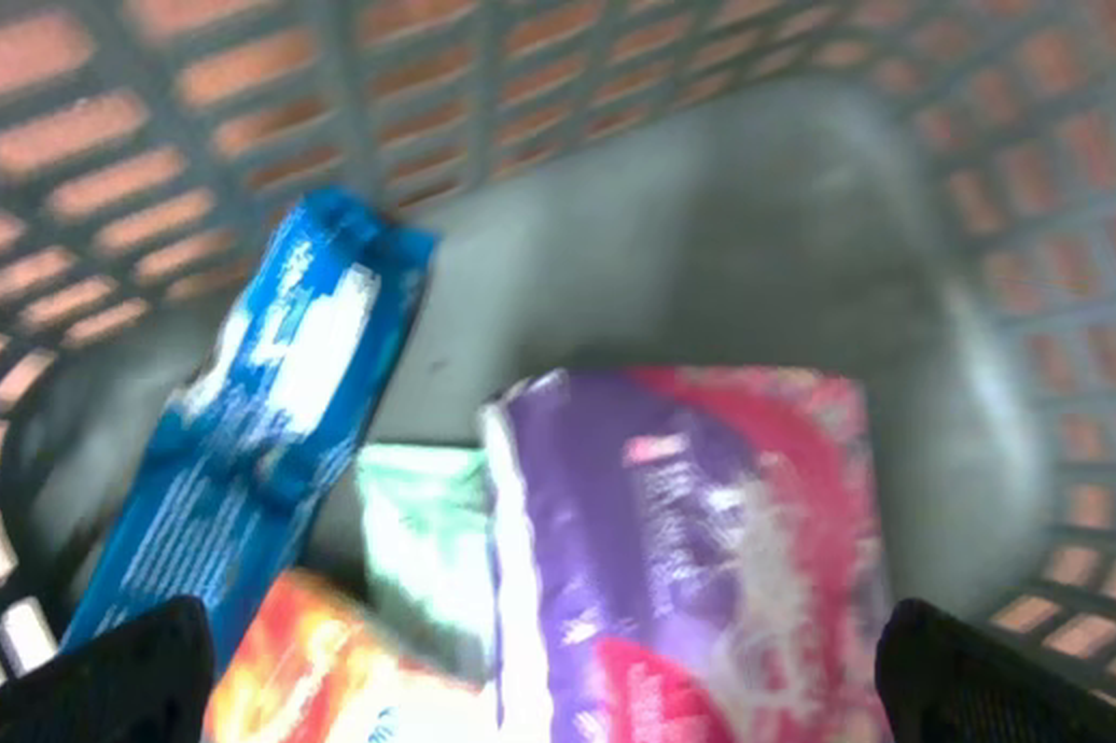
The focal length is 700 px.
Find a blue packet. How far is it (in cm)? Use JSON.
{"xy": [261, 427], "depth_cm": 22.4}
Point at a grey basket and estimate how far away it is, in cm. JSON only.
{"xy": [93, 138], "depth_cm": 13.5}
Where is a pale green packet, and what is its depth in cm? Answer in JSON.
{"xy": [423, 483], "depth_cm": 23.7}
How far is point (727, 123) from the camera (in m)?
0.28
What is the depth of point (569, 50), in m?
0.18
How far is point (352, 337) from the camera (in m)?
0.22
